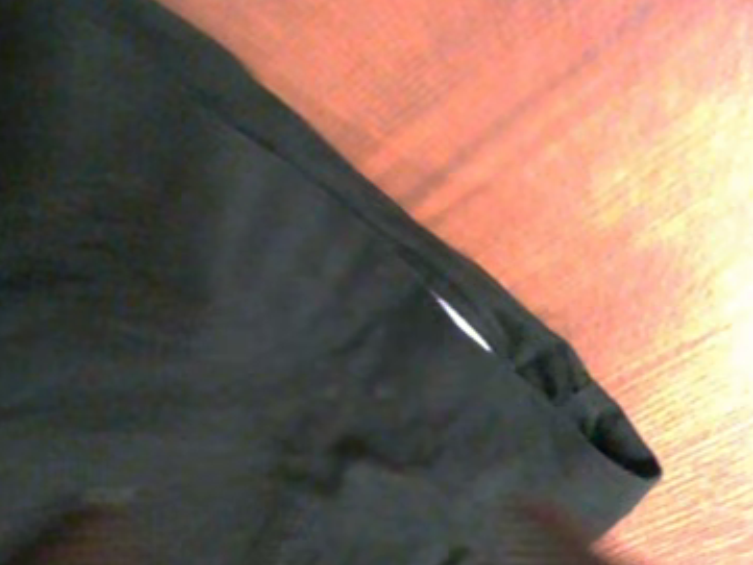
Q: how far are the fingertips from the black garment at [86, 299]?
~18.6 centimeters

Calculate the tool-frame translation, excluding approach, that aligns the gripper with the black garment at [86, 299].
8.6 centimeters to the left, 4.3 centimeters down

